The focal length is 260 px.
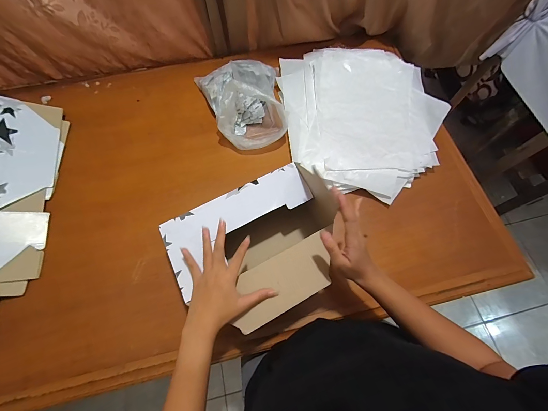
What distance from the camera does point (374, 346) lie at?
1.185ft

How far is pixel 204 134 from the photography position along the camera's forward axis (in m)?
0.657

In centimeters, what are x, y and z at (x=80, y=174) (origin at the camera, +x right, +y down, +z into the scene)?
(-44.9, -7.1, 59.5)

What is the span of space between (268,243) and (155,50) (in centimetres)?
59.9

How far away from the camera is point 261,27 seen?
706 mm

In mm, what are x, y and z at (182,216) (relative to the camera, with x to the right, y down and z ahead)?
(-163, 20, 457)

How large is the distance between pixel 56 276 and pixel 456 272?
83.1 cm

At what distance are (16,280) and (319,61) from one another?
842 millimetres

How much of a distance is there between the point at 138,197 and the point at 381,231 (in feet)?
1.801

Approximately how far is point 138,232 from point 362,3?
78.0 centimetres

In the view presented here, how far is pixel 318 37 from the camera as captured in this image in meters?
0.753

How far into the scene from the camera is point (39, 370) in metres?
0.459

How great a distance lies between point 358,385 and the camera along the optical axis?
1.140ft

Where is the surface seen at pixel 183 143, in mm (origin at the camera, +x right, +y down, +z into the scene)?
(-229, -158, 650)

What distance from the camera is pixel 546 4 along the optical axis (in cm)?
61.2

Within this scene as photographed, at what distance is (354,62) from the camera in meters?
0.680

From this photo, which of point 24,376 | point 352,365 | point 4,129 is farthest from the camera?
point 4,129

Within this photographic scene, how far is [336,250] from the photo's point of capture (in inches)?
14.30

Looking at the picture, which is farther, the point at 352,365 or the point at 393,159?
the point at 393,159

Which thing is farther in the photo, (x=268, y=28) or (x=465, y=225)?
(x=268, y=28)

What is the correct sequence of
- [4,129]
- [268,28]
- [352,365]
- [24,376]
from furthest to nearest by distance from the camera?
[268,28] > [4,129] > [24,376] > [352,365]

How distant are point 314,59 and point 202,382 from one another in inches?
29.62
